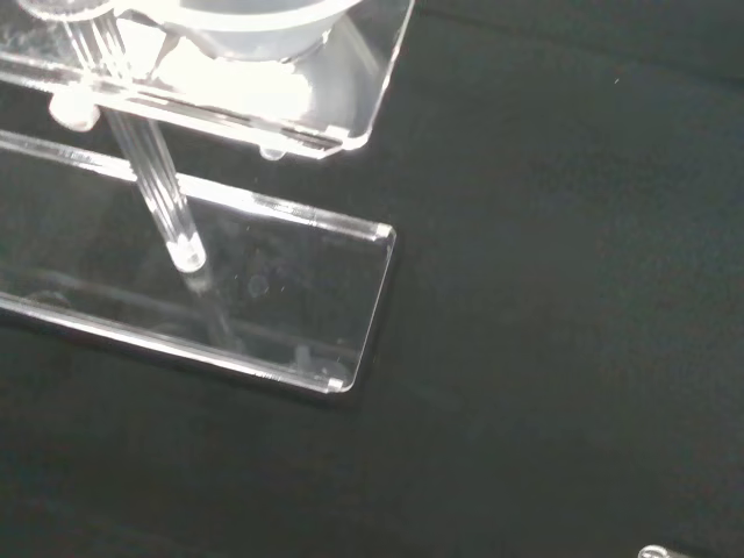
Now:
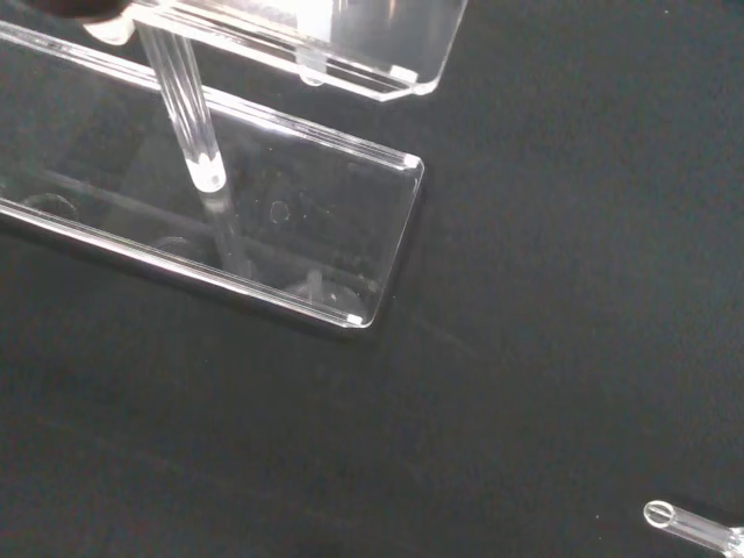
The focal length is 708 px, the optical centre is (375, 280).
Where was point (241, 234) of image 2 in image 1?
[222, 309]
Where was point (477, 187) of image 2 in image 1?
[448, 250]
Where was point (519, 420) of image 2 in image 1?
[505, 474]
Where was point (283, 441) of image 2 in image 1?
[269, 510]
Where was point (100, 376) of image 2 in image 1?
[87, 457]
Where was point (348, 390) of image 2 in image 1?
[332, 454]
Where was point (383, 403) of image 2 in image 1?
[368, 466]
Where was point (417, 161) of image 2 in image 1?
[389, 229]
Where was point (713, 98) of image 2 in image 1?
[667, 153]
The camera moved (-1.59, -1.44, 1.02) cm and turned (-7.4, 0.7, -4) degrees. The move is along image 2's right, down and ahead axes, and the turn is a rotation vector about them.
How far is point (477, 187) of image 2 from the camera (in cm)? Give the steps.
Same point in image 1: (448, 250)
Lens distortion: small
Corrected for the turn = (448, 250) rotated by (7.4, -0.7, 4) degrees = (445, 163)
Disparity in x = 445 − 477 = -32 px
Pixels from centre = 445 − 375 = 70 px
Depth = (focal length × move right − pixels from centre × move ahead) ÷ disparity = (708 × (-1.59) − 70 × 1.02) ÷ (-32) = (-1125.72 − 71.4) ÷ (-32) = -1197.12 ÷ (-32) = 37.4 cm
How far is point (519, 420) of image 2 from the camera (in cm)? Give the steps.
Same point in image 1: (505, 474)
Lens distortion: small
Corrected for the turn = (505, 474) rotated by (7.4, -0.7, 4) degrees = (482, 386)
Disparity in x = 482 − 519 = -37 px
Pixels from centre = 482 − 375 = 107 px
Depth = (focal length × move right − pixels from centre × move ahead) ÷ disparity = (708 × (-1.59) − 107 × 1.02) ÷ (-37) = (-1125.72 − 109.14) ÷ (-37) = -1234.86 ÷ (-37) = 33.4 cm
